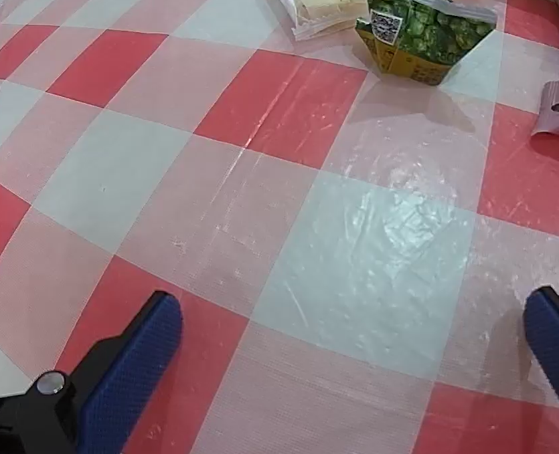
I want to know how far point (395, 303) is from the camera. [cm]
11.6
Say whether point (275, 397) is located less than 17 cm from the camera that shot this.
Yes
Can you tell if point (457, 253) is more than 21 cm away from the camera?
No
